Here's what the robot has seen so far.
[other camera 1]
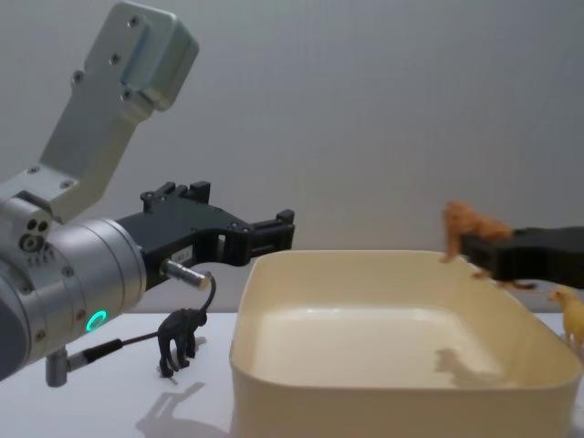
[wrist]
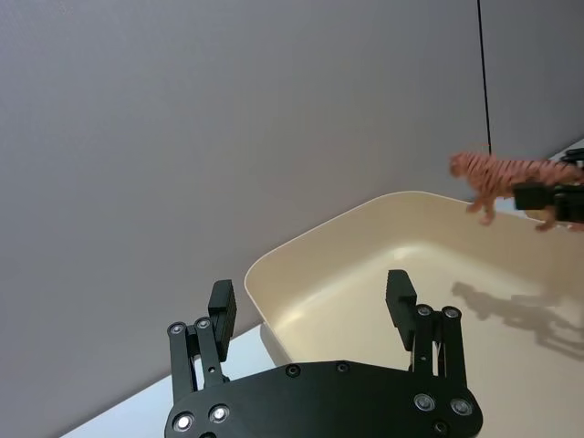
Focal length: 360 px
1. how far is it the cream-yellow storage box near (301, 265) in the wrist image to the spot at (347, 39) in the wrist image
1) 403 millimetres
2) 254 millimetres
2
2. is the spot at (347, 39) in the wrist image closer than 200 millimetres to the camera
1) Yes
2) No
2
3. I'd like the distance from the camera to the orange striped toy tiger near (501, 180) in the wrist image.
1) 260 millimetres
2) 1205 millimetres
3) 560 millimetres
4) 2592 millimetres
1
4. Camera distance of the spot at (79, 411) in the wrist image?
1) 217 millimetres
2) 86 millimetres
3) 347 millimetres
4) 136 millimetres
3
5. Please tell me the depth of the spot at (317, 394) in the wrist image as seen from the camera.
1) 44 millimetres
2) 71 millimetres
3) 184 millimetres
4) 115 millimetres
4
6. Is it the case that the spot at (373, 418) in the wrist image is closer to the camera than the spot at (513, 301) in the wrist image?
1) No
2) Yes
2
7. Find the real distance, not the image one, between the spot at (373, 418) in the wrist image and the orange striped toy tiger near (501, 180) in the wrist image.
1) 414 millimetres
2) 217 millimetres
2
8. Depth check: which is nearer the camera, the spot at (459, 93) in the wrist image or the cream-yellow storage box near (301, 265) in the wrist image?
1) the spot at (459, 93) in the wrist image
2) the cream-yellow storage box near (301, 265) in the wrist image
2
